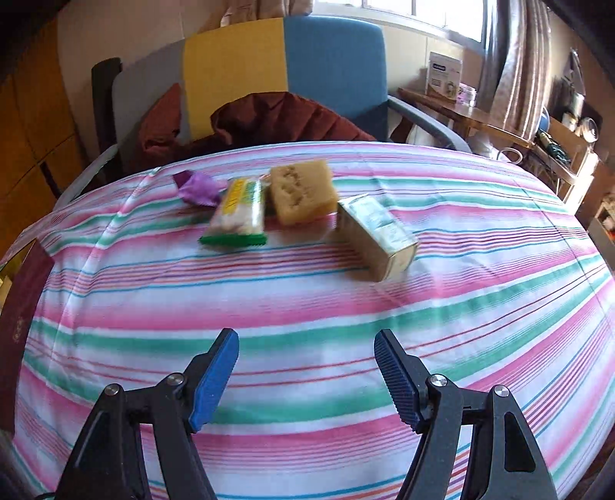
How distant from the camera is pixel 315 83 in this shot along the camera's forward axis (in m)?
0.639

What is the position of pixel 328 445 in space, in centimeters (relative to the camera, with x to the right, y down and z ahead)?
(1.2, 9.4, 10.0)

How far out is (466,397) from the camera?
0.062 meters

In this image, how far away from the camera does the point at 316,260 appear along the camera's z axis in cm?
18.7

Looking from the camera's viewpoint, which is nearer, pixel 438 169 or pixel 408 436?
pixel 408 436

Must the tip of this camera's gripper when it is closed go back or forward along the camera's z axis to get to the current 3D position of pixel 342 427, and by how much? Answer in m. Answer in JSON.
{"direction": "back", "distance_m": 0.023}

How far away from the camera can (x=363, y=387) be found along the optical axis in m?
0.122

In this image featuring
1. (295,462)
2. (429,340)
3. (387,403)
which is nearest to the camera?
(295,462)

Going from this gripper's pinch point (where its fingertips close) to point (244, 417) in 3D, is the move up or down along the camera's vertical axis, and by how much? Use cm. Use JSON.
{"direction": "down", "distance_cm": 4.7}

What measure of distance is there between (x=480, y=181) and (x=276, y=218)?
0.327 metres

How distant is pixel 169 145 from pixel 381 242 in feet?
2.082

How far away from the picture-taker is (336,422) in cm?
10.9

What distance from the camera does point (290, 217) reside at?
195mm

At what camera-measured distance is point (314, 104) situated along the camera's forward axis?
0.419 m

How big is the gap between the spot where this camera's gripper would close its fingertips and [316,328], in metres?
0.020

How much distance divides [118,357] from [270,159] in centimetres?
29.7

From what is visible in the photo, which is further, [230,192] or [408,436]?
[230,192]

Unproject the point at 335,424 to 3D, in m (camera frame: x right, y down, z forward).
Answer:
(0.016, 0.085, 0.108)

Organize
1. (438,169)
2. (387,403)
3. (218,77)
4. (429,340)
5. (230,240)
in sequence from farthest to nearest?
(218,77) > (438,169) > (230,240) > (429,340) > (387,403)

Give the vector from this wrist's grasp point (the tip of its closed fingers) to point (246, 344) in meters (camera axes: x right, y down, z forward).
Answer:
(-0.039, 0.011, 0.012)

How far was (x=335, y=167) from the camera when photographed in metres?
0.284

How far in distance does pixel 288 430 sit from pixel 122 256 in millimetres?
226

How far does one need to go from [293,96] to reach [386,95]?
1.695 feet

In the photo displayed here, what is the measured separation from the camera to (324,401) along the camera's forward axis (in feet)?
0.385

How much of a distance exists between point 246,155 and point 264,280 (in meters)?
0.237

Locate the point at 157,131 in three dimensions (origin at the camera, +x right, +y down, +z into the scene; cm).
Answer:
(-47.7, -44.1, 55.0)

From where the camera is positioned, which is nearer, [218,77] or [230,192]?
[230,192]
